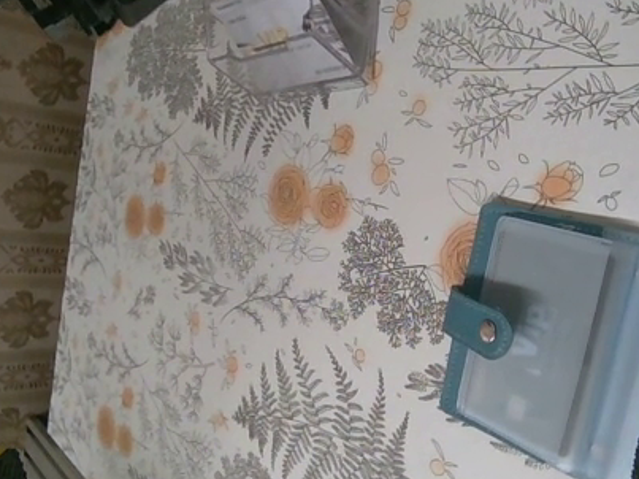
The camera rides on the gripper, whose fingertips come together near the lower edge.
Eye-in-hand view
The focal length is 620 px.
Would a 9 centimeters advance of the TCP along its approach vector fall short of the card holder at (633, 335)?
yes

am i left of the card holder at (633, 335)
yes

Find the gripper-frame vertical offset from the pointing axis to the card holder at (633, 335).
down by 6.3 centimeters

